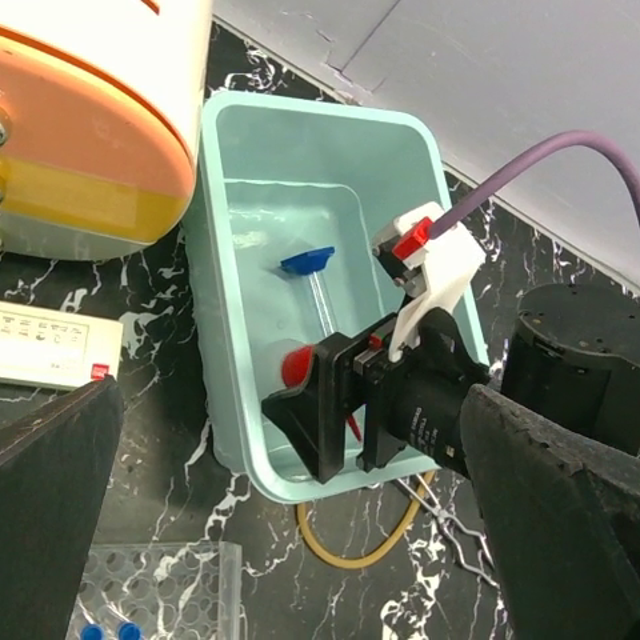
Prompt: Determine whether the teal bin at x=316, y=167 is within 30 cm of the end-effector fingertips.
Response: Nope

